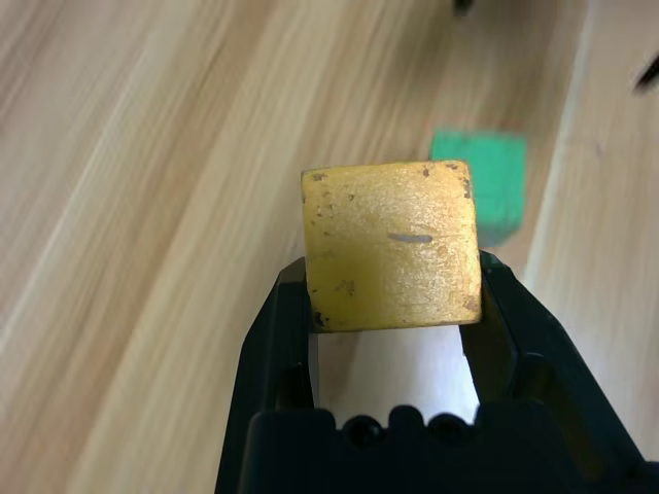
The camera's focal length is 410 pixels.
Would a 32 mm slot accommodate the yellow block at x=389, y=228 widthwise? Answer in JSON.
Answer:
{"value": false}
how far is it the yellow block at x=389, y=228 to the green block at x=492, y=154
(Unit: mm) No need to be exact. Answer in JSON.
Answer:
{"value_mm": 108}
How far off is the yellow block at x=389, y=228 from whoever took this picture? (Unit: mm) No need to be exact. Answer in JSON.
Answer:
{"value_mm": 103}
